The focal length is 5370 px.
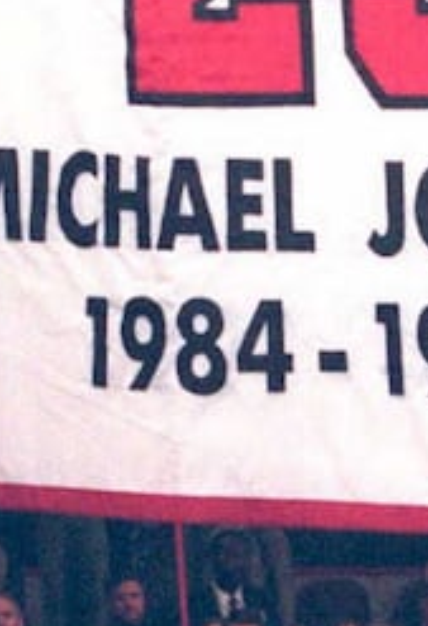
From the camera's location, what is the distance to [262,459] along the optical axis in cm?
1720

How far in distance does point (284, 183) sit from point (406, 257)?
0.46 meters

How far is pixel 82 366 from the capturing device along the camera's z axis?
17228 millimetres

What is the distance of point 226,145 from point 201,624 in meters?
3.14

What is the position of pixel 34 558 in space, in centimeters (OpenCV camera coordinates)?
(-70, 95, 2076)

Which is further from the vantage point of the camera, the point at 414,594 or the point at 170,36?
the point at 414,594

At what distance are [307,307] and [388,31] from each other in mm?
930

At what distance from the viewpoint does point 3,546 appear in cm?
2090

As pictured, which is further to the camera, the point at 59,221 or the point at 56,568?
the point at 56,568

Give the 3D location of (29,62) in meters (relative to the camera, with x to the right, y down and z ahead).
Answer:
(-0.59, -0.81, 17.31)

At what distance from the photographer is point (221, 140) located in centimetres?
1731

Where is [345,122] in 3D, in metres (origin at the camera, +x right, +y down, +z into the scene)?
(0.43, -0.61, 17.35)

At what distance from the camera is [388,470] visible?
17.3 metres

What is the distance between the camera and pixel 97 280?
17314 mm

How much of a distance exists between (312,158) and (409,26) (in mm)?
528

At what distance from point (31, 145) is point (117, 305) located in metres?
0.58

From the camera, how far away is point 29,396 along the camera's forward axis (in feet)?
56.7

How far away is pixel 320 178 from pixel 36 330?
104 centimetres

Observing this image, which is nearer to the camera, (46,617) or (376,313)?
(376,313)

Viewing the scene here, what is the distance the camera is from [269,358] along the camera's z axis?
56.4ft

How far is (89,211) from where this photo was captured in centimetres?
1732
